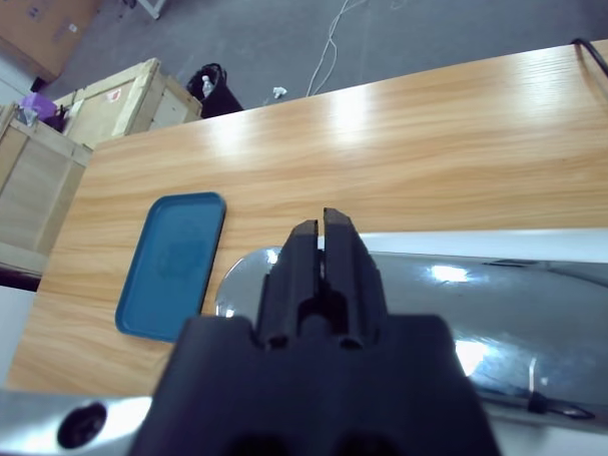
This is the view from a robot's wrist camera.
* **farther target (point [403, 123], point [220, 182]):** Point [220, 182].
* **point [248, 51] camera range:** 78.3 inches.
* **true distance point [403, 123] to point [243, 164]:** 9.7 inches.
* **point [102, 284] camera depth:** 20.8 inches.
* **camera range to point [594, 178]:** 11.0 inches.
